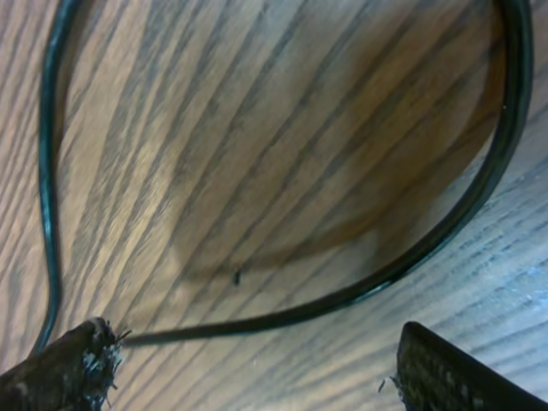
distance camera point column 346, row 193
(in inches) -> 4.2 inches.
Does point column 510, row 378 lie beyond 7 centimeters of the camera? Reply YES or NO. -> YES
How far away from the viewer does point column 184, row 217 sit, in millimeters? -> Somewhere near 125 millimeters.
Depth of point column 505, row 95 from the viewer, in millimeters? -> Approximately 86 millimeters.
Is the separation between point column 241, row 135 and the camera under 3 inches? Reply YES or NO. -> NO
